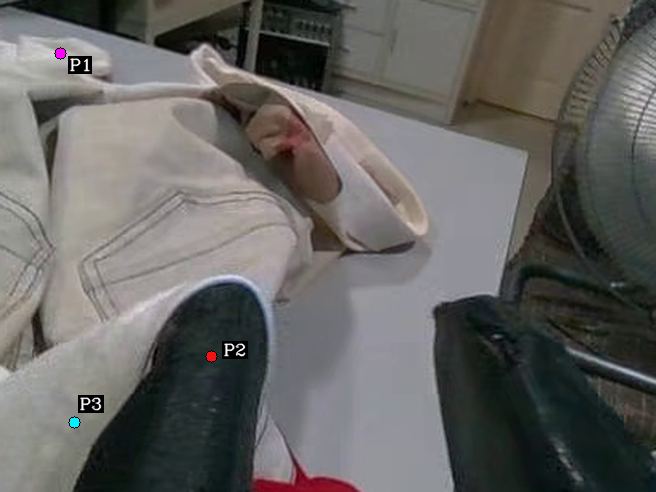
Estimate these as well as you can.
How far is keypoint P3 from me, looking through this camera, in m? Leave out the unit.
0.090

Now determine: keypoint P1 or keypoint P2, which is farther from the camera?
keypoint P1

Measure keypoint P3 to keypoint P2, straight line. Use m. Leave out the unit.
0.029

